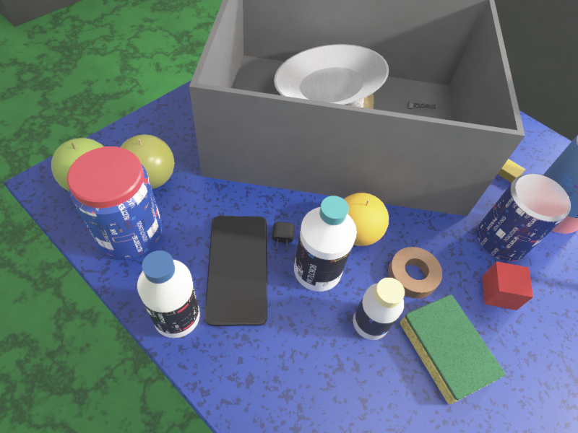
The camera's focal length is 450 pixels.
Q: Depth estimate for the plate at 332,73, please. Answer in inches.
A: around 29.2 in
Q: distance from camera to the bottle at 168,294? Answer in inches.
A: around 17.8 in
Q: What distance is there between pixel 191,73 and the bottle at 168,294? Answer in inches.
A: around 62.7 in
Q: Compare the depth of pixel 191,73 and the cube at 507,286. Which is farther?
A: pixel 191,73
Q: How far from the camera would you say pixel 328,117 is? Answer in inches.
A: around 21.4 in
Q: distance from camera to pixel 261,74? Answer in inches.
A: around 31.8 in
